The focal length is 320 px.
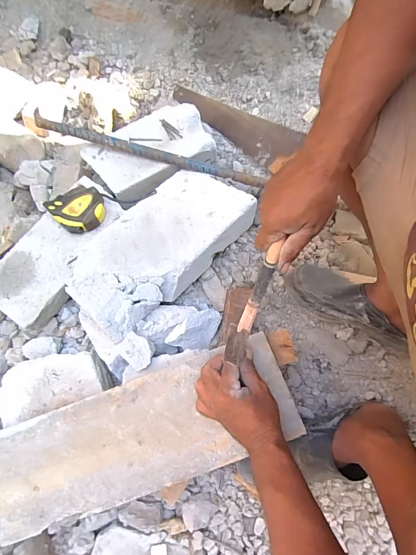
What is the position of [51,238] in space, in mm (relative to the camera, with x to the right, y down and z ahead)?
(-338, -82, 700)

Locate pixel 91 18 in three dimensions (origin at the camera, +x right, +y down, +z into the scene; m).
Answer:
(-0.357, -0.791, 1.044)

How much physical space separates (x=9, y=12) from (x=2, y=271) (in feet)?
2.949

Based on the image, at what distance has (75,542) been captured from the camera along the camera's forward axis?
0.573m

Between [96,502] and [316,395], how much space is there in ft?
1.365

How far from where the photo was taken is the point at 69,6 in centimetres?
104.6

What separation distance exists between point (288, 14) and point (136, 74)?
441mm

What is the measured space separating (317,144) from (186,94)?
630mm

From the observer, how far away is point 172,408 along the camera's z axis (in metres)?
0.498

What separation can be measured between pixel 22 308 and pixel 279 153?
668 mm

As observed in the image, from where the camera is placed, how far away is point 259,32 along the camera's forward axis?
0.936m

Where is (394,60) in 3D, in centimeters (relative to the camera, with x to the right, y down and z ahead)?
(18.5, -21.4, 33.5)

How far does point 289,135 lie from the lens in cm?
76.9

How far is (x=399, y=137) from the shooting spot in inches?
15.79

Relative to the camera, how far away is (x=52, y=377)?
607 mm

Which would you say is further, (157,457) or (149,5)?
(149,5)

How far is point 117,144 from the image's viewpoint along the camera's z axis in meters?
0.731

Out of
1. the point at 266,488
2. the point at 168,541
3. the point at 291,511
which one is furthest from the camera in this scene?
the point at 168,541

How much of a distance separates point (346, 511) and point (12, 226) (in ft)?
2.907

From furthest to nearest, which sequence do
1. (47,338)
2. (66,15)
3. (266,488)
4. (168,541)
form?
1. (66,15)
2. (47,338)
3. (168,541)
4. (266,488)

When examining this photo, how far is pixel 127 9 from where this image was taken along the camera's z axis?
102.0 centimetres

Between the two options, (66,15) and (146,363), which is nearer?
(146,363)

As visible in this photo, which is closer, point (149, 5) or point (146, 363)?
point (146, 363)
